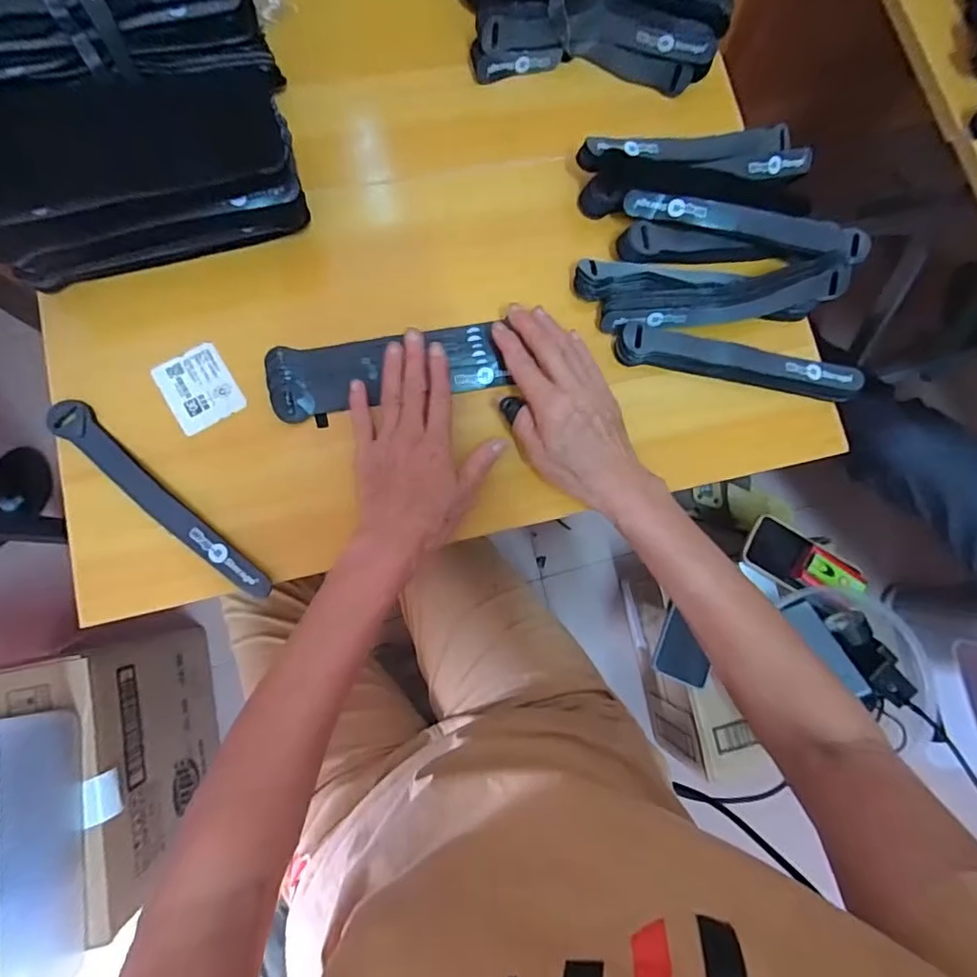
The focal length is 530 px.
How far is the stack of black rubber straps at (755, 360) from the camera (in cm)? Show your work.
Edge pixels: (614, 341), (863, 385)
Real span ~ 20.2 cm
Span in the image = sqrt((863 - 614)**2 + (385 - 341)**2) = 253 px
Depth = focal length * real span / span in the image = 530 * 20.2 / 253 = 42.3 cm
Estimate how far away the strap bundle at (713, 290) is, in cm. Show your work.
Edge pixels: (573, 290), (845, 287)
Real span ~ 21.6 cm
Span in the image = sqrt((845 - 573)**2 + (290 - 287)**2) = 272 px
Depth = focal length * real span / span in the image = 530 * 21.6 / 272 = 42.1 cm
